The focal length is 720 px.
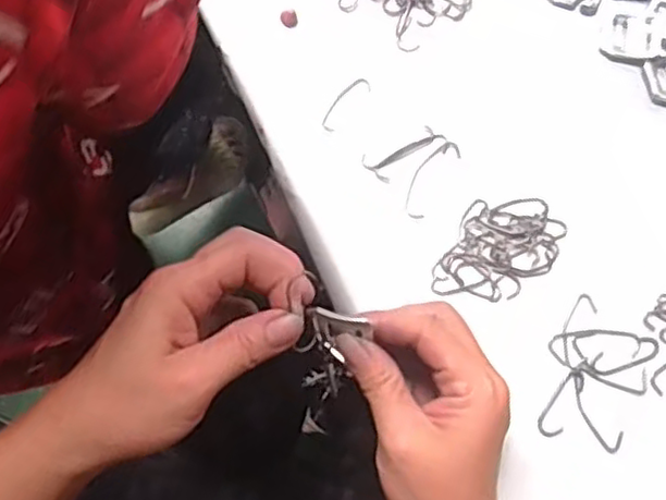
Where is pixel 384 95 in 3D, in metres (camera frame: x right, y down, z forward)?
(0.032, -0.094, 0.434)

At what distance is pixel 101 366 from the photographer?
0.290m

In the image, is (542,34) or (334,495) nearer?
(542,34)

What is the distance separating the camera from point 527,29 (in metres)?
0.446

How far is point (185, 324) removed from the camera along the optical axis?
0.301m

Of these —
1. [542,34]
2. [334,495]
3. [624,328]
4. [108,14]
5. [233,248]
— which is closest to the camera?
[108,14]

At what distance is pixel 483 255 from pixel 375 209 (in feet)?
0.217

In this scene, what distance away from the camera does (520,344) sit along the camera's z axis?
1.286 feet

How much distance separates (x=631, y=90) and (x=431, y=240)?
0.512 ft

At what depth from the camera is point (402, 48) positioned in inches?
17.42

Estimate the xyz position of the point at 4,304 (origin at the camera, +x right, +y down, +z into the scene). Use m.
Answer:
(-0.174, 0.029, 0.384)

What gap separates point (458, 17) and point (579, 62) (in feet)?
0.261

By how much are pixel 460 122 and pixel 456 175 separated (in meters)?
0.034

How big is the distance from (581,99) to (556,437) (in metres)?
0.198

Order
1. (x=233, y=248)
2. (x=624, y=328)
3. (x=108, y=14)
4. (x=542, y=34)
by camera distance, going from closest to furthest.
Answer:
(x=108, y=14) < (x=233, y=248) < (x=624, y=328) < (x=542, y=34)

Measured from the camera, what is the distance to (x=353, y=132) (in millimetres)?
426

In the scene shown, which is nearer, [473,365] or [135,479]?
[473,365]

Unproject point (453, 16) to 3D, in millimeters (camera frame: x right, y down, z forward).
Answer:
(76, -147, 447)

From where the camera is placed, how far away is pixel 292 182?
16.64 inches

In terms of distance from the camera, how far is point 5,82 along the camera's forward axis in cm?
21.1

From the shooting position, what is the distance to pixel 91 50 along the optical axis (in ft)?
0.824

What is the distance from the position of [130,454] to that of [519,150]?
0.885 feet

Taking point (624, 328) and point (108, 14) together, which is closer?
point (108, 14)
